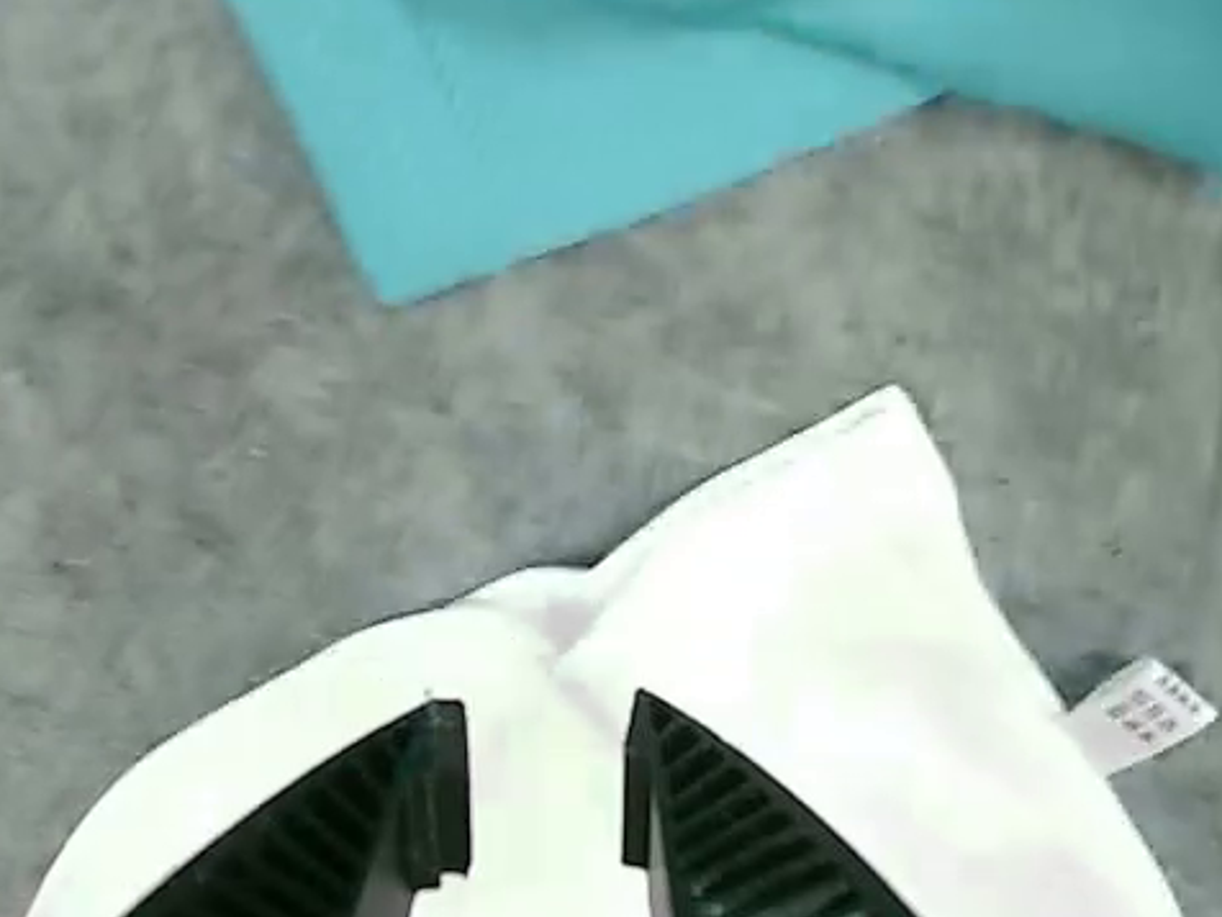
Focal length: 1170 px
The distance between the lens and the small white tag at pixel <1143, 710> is 16 cm.
